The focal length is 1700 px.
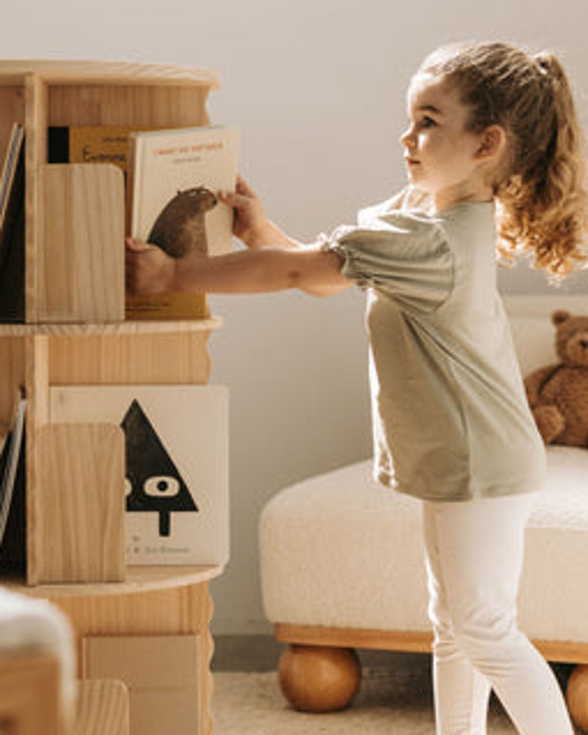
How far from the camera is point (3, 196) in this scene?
2095 millimetres

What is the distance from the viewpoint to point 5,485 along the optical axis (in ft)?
6.96

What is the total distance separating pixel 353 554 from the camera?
9.29 feet

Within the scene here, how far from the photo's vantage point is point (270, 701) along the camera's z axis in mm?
3002

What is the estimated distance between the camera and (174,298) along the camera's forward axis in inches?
89.2

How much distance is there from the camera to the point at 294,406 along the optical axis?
3415 mm

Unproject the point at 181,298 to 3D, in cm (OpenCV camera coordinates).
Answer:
(-15, -9, 227)

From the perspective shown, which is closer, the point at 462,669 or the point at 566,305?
the point at 462,669

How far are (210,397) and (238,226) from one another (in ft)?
0.75

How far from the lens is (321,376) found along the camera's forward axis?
3.41m

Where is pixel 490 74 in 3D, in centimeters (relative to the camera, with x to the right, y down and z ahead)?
(25, -38, 219)

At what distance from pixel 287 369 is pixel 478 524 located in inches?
50.0

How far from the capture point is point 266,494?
3429mm

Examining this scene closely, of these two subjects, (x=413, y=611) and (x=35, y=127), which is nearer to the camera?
(x=35, y=127)

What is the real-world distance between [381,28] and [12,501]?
5.04 ft

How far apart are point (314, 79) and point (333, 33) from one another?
0.10 m

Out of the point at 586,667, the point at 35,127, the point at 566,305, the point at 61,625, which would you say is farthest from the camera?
the point at 566,305

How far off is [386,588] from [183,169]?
37.2 inches

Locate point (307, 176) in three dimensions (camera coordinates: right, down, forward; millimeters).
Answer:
(27, -381, 3389)

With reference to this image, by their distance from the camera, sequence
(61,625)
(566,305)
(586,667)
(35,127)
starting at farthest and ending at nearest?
(566,305)
(586,667)
(35,127)
(61,625)

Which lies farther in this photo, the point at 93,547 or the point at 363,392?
the point at 363,392

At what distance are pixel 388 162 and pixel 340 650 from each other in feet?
3.32

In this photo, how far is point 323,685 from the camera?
114 inches
